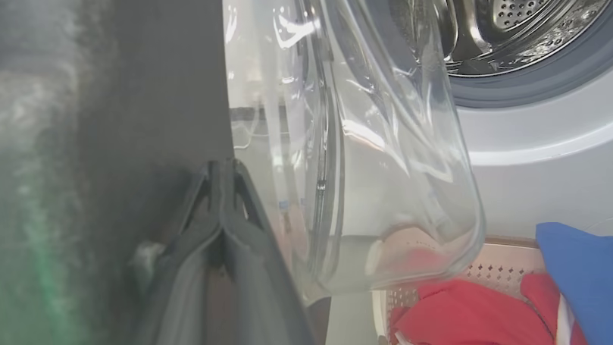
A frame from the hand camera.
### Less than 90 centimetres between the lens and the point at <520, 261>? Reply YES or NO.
YES

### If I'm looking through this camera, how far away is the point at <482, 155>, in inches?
approximately 22.6 inches

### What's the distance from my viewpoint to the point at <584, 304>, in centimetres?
approximately 46.2 centimetres

